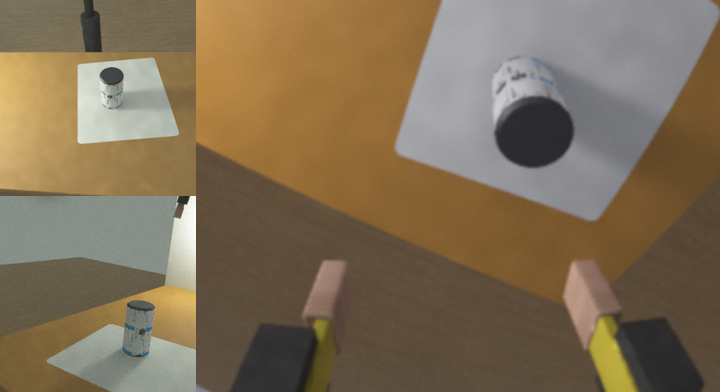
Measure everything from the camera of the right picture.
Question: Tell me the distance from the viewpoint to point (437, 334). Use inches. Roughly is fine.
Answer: 79 in

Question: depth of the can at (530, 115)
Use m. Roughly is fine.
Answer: 0.30 m

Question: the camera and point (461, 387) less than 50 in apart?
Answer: No

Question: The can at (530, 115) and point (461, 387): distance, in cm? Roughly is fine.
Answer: 248 cm

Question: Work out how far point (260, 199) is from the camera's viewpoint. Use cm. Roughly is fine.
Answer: 153 cm

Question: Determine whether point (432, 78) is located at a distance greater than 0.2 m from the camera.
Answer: Yes

